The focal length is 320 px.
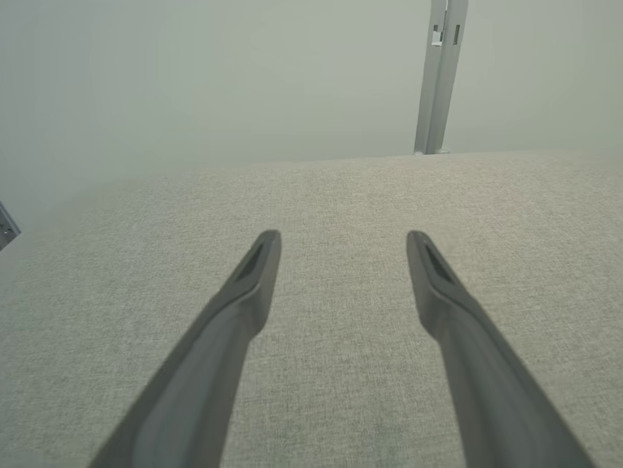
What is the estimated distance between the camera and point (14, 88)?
0.605 metres

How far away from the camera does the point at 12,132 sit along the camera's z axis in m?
0.655

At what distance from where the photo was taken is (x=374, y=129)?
68.9 cm

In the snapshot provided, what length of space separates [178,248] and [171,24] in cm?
49.9

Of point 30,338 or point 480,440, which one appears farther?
point 30,338

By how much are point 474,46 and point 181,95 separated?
0.604 meters

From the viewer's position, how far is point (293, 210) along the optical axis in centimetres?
30.9

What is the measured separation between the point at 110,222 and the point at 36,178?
1.891 feet

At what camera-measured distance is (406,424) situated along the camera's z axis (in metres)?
0.158

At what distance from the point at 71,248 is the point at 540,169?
0.511 meters

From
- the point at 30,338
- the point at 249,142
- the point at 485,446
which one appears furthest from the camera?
the point at 249,142

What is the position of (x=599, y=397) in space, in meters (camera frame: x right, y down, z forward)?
(0.154, 0.088, 0.154)

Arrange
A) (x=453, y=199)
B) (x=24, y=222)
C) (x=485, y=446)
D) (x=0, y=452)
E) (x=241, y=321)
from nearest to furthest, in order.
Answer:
1. (x=485, y=446)
2. (x=241, y=321)
3. (x=0, y=452)
4. (x=453, y=199)
5. (x=24, y=222)

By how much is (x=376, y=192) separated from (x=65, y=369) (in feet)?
0.926

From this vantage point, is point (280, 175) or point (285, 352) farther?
point (280, 175)

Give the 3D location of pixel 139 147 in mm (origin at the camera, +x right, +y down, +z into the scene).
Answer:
(-368, -186, 692)

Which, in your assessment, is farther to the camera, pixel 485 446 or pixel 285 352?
pixel 285 352

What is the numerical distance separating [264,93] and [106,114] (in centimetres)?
32.2

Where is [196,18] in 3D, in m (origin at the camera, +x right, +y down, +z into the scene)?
(-0.206, -0.386, 0.556)

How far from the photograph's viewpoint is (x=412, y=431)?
0.155 metres

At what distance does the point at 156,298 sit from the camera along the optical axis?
0.236 m

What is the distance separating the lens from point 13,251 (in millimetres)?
320

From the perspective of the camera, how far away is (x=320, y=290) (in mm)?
226
